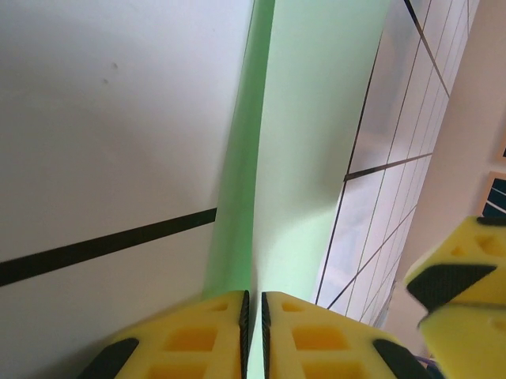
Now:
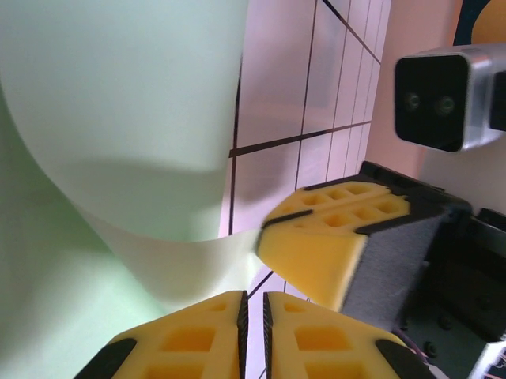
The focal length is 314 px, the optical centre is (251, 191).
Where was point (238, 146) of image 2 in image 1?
[349, 172]
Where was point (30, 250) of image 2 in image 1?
[235, 245]
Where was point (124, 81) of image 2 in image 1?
[305, 116]
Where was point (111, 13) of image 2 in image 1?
[311, 63]
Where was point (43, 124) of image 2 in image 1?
[263, 148]
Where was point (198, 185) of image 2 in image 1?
[322, 203]
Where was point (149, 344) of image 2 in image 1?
on the gripper
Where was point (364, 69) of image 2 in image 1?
[437, 102]
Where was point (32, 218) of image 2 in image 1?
[242, 220]
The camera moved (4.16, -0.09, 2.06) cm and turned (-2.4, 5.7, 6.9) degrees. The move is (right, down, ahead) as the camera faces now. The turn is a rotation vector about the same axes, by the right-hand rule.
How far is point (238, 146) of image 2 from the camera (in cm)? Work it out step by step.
In image 1: (349, 172)
Lens distortion: small
Without the rotation = (349, 172) rotated by (2.4, -5.7, -6.9) degrees = (312, 150)
Parallax in x = 312 - 238 = 74 px
Pixels from centre = 312 - 251 = 61 px
Depth = (focal length · move right - pixels from centre · move ahead) / parallax = (314 · 4.16 - 61 · 2.06) / 74 = (1306.24 - 125.66) / 74 = 1180.58 / 74 = 16.0 cm
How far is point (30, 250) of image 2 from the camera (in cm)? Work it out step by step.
In image 1: (235, 245)
Lens distortion: small
Without the rotation = (235, 245) rotated by (2.4, -5.7, -6.9) degrees = (210, 235)
Parallax in x = 210 - 30 = 180 px
Pixels from centre = 210 - 251 = -41 px
Depth = (focal length · move right - pixels from centre · move ahead) / parallax = (314 · 4.16 - (-41) · 2.06) / 180 = (1306.24 - (-84.46)) / 180 = 1390.7 / 180 = 7.7 cm
